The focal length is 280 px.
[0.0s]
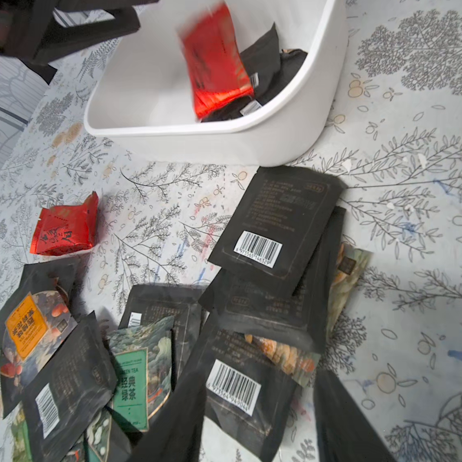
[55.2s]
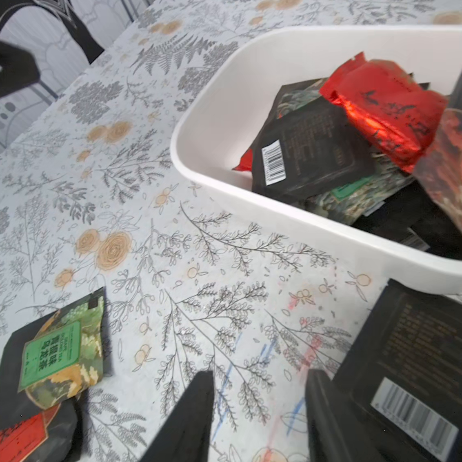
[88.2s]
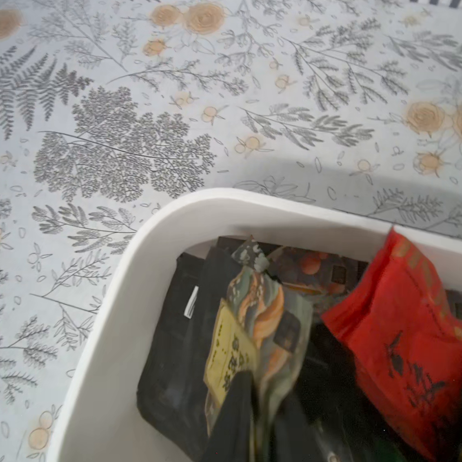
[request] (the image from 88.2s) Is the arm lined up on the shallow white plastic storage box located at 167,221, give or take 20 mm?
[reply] no
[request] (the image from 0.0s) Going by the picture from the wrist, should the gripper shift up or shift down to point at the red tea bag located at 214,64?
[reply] Move up in the image.
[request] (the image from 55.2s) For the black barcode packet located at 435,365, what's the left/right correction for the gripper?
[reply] About 93 mm to the right.
